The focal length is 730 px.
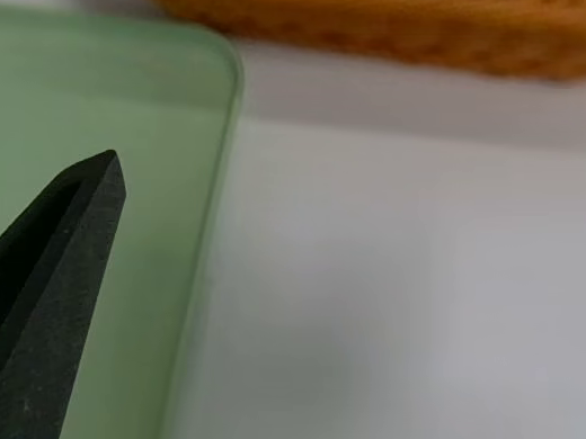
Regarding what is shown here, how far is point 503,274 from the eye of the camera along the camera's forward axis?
1.066 ft

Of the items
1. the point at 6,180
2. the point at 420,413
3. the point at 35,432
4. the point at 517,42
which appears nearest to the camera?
the point at 35,432

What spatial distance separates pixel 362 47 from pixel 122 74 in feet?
0.402

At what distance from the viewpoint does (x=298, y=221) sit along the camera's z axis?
340 mm

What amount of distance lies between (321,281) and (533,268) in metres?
0.096

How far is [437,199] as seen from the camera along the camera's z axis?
0.342m

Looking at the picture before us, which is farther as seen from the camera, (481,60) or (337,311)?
(481,60)

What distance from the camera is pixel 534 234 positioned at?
33.2 centimetres

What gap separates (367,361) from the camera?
0.311 metres

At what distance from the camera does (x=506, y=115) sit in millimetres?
361

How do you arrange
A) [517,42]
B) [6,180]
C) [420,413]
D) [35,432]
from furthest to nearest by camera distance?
[6,180] > [517,42] > [420,413] > [35,432]

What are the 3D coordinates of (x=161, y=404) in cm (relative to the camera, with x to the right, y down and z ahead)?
(-5.3, 7.6, 30.6)

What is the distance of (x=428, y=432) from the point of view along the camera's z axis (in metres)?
0.298

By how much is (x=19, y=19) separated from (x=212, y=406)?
0.229 m

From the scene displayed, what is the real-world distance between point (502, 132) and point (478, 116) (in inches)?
0.57

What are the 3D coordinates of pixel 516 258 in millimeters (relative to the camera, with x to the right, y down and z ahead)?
(102, 18, 328)

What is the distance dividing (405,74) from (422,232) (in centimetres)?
9.0

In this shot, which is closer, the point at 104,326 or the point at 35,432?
the point at 35,432

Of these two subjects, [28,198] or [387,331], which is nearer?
[387,331]

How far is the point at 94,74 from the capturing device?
0.377 meters

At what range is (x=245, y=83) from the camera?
1.203 feet

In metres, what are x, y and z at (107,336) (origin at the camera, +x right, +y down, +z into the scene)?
(-0.079, 0.050, 0.319)

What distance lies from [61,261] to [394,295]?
24.2 centimetres
